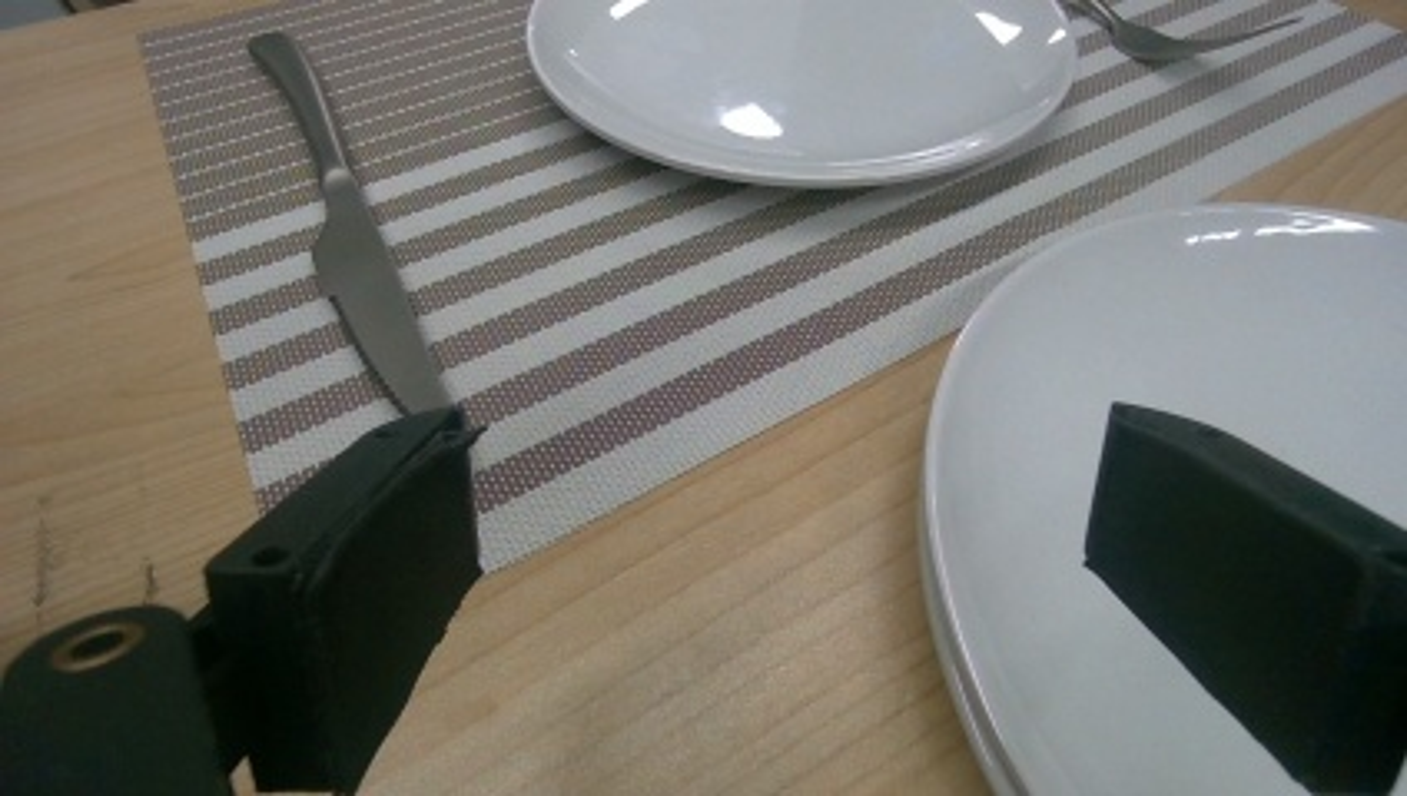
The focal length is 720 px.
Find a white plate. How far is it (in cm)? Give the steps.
Pixel: (778, 91)
Opposite edges: (552, 92), (1063, 92)
Span in pixels = 1063 - 552 = 511 px
Real span: about 16.8 cm
Distance = focal length * real span / span in pixels = 720 * 16.8 / 511 = 23.7 cm
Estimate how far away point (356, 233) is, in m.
0.22
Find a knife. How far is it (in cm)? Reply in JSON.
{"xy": [353, 263], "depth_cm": 20.8}
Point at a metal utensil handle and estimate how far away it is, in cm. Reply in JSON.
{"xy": [277, 51], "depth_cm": 27.5}
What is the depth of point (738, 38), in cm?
28.5
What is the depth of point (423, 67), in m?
0.28
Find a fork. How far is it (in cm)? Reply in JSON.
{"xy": [1139, 41], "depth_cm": 29.0}
